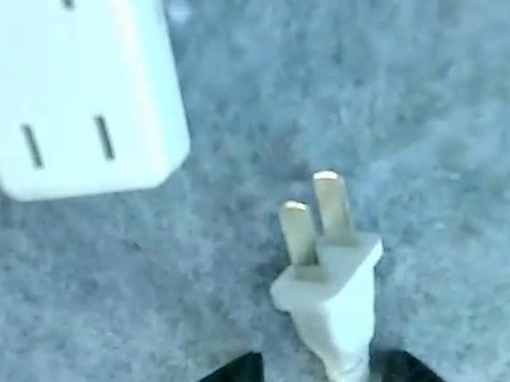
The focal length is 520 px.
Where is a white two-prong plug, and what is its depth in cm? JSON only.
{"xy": [326, 287], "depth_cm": 10.4}
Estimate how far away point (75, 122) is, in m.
0.082
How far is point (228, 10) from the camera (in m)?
0.091
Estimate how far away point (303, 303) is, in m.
0.104
